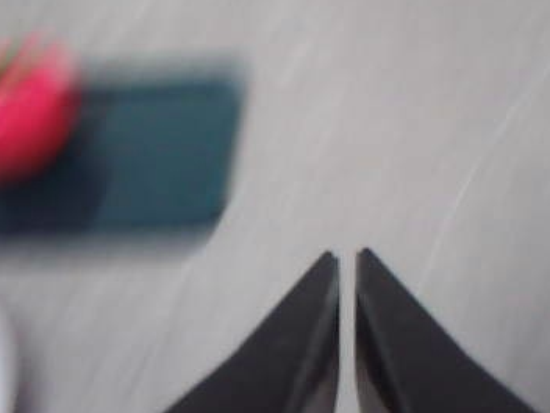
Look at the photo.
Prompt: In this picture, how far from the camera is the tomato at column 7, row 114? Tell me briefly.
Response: Its depth is about 390 mm.

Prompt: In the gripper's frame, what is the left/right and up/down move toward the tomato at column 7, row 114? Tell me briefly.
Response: It's 186 mm to the left and 75 mm down.

